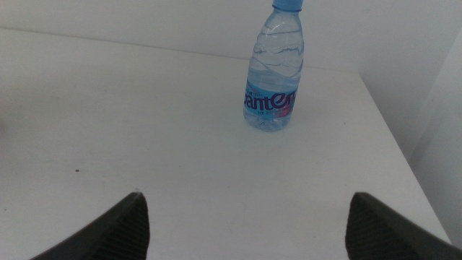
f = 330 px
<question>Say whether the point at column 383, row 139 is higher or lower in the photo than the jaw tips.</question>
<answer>In the photo, the point at column 383, row 139 appears higher than the jaw tips.</answer>
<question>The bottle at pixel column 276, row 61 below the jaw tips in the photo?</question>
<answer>No.</answer>
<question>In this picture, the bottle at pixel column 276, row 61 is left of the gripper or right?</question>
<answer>That's right.</answer>
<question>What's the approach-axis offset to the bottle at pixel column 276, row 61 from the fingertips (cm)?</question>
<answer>Roughly 28.8 centimetres ahead of the tips.</answer>
